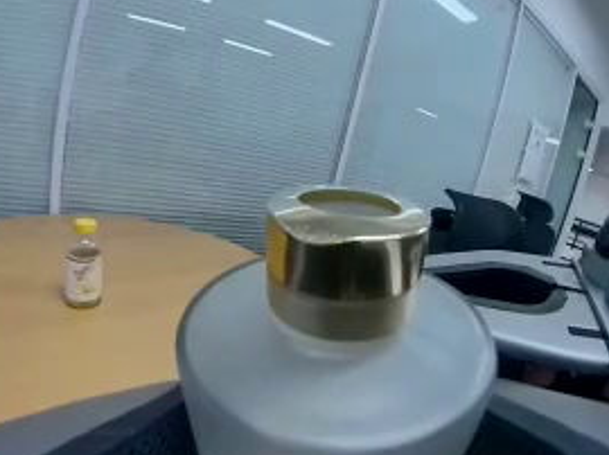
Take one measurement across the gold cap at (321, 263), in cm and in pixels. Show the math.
Actual size ≈ 2.5 cm
Opposite edges: (267, 263), (420, 263)
Apparent size = 420 - 267 = 153 px
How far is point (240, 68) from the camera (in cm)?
115.9
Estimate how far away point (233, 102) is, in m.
1.187
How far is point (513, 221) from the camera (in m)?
0.925
